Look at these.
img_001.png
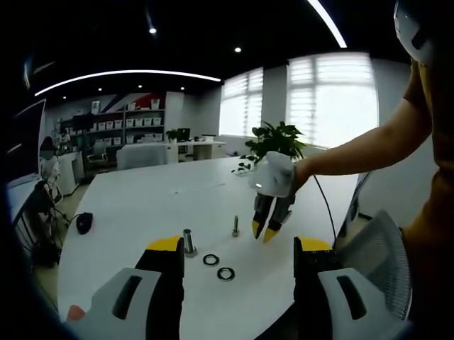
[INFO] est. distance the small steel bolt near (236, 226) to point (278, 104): 296 centimetres
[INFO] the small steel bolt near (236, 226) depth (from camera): 37 centimetres
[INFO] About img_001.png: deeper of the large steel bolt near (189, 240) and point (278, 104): Point (278, 104)
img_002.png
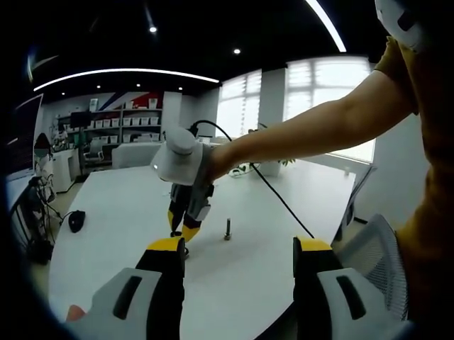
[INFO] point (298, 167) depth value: 149 centimetres
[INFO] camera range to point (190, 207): 24 centimetres
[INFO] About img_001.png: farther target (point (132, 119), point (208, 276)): Point (132, 119)
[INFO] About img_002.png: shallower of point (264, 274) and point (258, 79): Point (264, 274)
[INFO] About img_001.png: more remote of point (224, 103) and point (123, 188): Point (224, 103)
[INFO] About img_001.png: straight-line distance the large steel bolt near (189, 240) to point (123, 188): 56 centimetres
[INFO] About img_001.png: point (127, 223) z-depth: 36 centimetres
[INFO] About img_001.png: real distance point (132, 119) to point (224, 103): 301 centimetres
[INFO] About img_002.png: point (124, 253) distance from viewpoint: 24 centimetres
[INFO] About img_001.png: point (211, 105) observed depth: 470 centimetres
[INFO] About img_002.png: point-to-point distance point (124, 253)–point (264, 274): 31 centimetres
